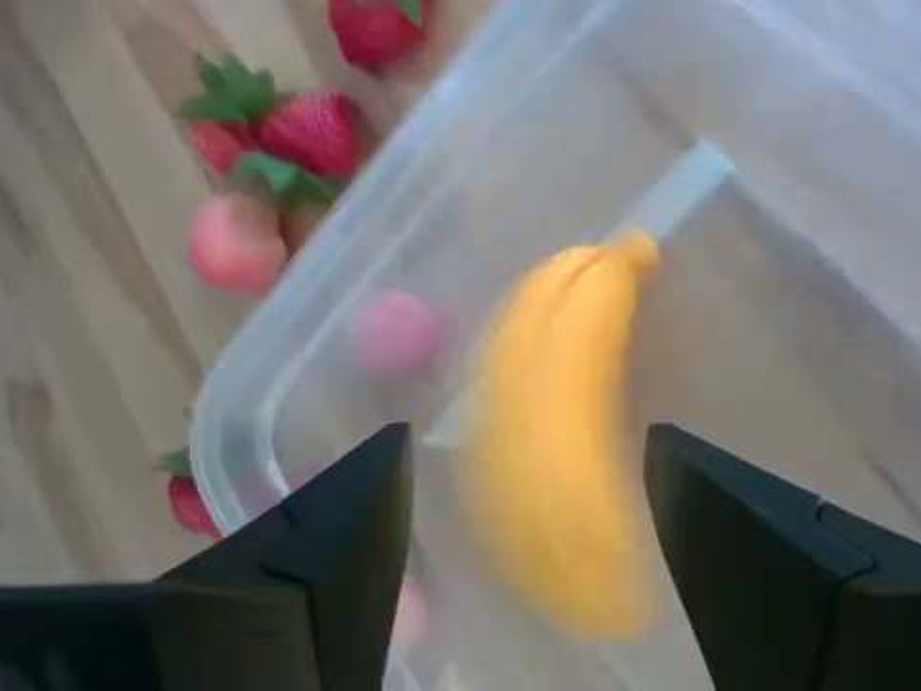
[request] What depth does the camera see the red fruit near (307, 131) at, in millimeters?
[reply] ~188 millimeters
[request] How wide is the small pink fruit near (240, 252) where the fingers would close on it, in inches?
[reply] ~1.2 inches
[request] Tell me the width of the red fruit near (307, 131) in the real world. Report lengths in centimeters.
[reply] ~3.0 centimeters
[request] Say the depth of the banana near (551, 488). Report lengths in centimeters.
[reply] ~14.7 centimeters
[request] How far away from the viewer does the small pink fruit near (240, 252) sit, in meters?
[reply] ~0.202 meters
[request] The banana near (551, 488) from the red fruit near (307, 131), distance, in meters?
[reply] ~0.127 meters
